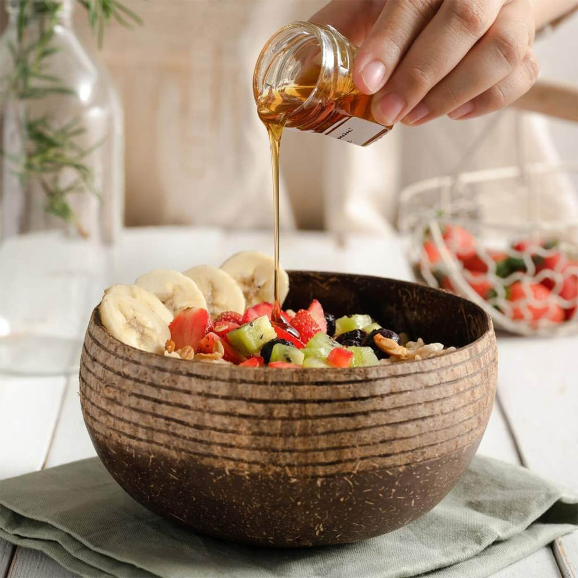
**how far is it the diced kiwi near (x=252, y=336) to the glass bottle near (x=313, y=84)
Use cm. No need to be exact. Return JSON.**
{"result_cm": 9}

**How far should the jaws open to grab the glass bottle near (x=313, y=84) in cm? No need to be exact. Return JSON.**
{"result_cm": 4}

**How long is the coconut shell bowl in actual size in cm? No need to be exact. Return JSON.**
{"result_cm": 13}

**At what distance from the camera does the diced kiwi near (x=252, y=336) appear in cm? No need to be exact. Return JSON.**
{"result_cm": 49}

